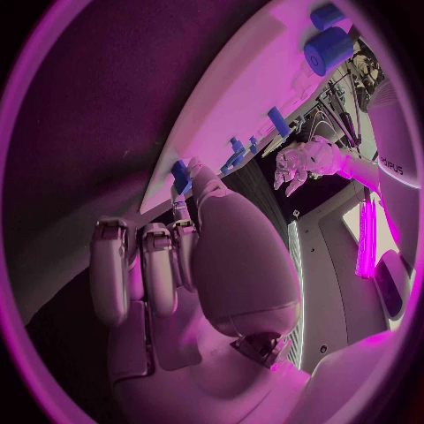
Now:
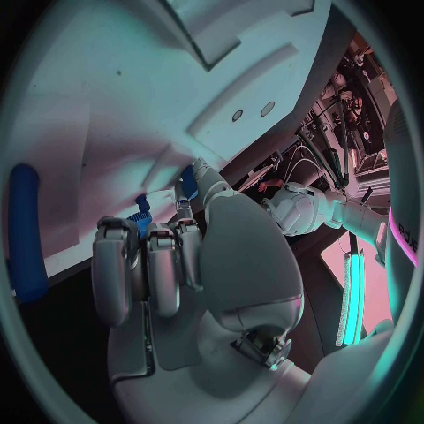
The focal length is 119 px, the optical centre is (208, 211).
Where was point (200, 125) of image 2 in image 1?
[285, 107]
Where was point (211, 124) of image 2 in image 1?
[288, 107]
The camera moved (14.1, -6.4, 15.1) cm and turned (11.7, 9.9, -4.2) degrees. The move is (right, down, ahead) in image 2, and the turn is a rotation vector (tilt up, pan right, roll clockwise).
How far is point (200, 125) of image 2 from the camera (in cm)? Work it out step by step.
Match in image 1: (285, 107)
Lens distortion: too large to triangulate
Depth by eye ≈ 8.8 cm
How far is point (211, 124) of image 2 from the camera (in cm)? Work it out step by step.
Match in image 1: (288, 107)
Lens distortion: too large to triangulate
Depth by eye ≈ 9.2 cm
